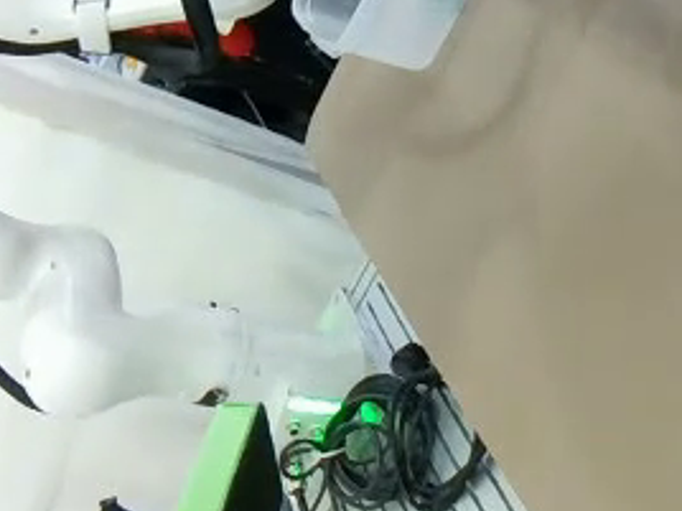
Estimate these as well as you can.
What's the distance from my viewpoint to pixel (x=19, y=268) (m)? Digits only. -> 0.913
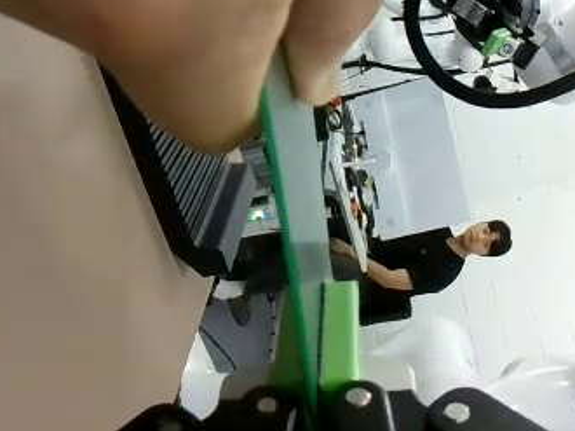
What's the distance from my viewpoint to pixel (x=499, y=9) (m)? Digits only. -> 0.567
